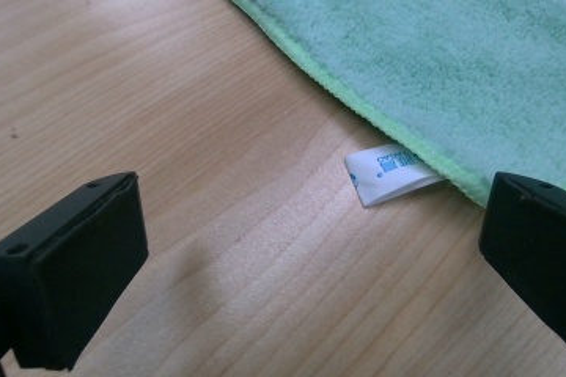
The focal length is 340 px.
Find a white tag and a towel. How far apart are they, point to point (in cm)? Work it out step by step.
White tag: pixel (389, 172), depth ~ 12.2 cm
Towel: pixel (483, 79), depth ~ 14.0 cm
Gap across the image ~ 5.9 cm
Depth gap = 14.0 - 12.2 = 1.8 cm
Straight-line distance = sqrt(gap across the image**2 + depth gap**2) = sqrt(5.9**2 + 1.8**2) = 6.2 cm
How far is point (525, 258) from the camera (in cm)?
7.6
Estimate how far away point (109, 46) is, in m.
0.158
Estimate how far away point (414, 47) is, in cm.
14.5
